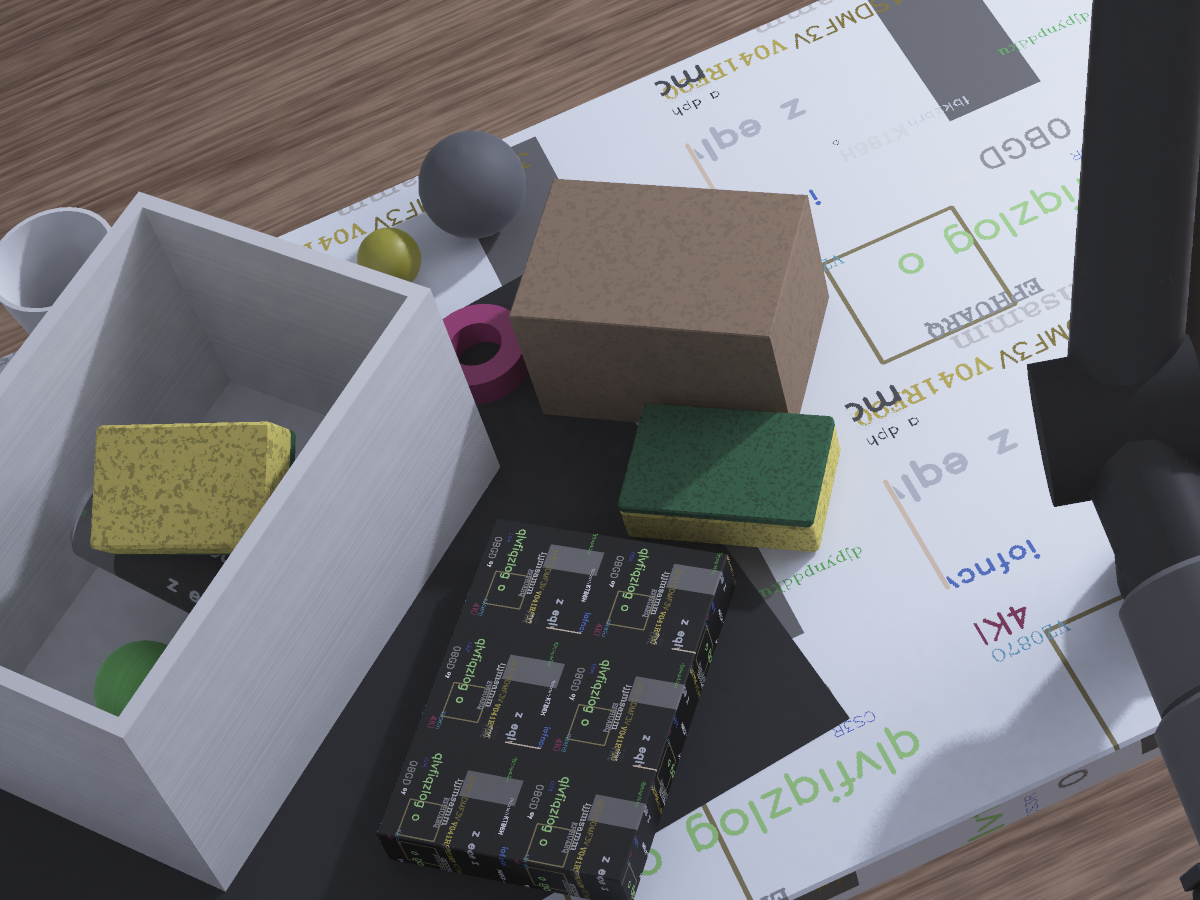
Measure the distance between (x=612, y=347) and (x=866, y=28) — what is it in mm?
336

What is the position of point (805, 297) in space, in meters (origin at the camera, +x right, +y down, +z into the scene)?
(0.118, -0.088, 1.635)

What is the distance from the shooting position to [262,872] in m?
1.54

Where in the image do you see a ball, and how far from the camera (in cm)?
(391,253), 173.3 cm

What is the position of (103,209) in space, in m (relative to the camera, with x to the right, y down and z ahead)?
(-0.488, -0.237, 2.796)

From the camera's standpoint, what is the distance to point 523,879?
149.8cm

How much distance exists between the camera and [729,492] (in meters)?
1.59

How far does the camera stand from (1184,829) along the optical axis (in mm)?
2190

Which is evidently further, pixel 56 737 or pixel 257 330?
pixel 257 330

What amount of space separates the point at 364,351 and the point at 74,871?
0.33 meters

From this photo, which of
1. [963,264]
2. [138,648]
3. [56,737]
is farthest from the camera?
[963,264]

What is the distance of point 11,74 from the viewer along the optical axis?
2.93m

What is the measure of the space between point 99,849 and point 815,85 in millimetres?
650

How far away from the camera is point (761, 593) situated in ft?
5.20

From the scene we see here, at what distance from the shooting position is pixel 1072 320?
3.556 ft

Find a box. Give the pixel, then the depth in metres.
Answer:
[559, 711], 1.527 metres

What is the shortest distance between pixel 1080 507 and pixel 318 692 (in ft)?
1.42

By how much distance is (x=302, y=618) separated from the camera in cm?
152.2
